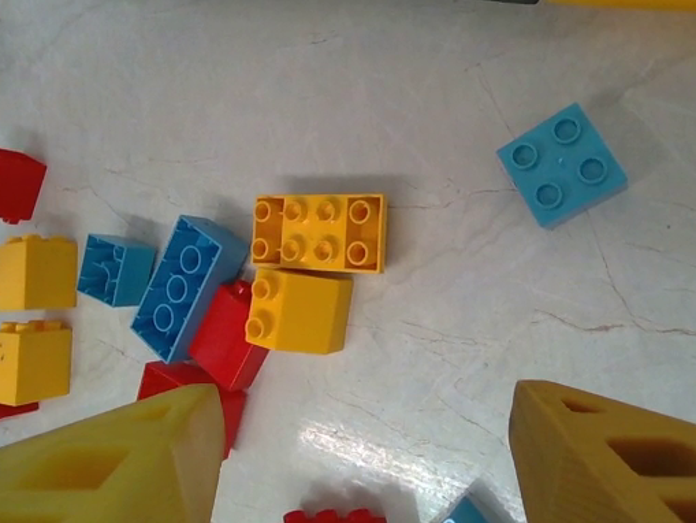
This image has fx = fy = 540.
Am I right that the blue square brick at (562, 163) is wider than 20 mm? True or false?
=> True.
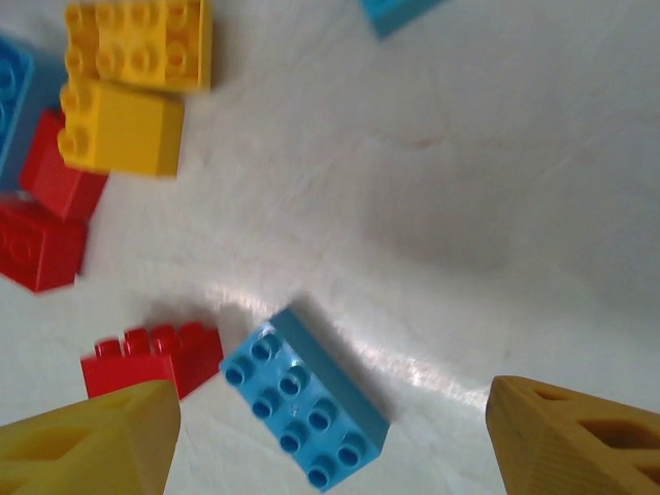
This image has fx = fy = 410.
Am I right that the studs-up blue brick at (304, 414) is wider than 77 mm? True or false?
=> False.
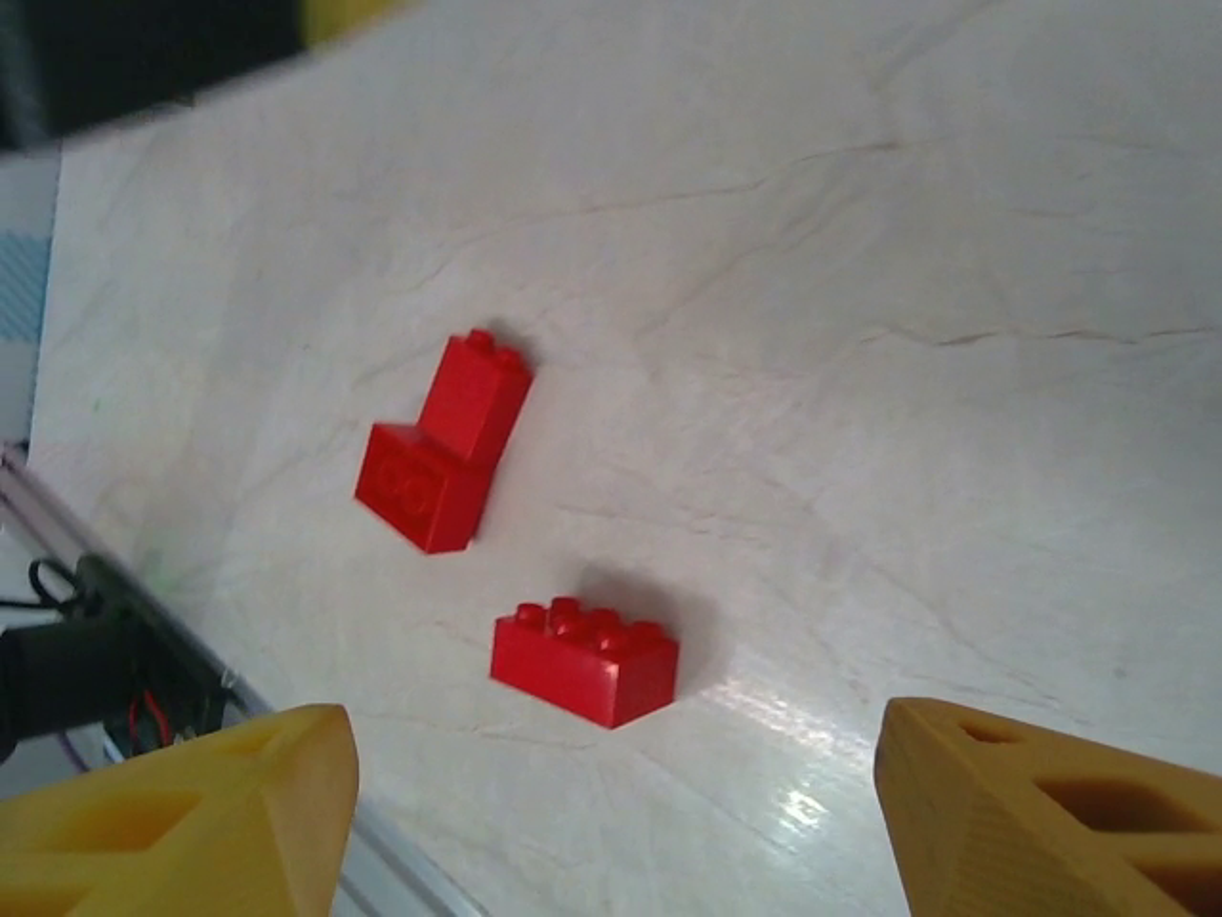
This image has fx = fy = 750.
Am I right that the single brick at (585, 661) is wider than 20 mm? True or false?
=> True.
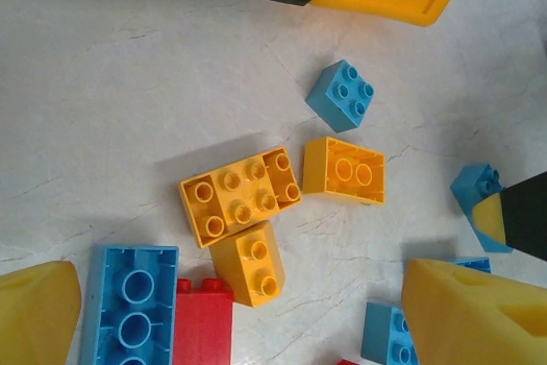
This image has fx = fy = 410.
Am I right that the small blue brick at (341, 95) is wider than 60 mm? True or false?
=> False.
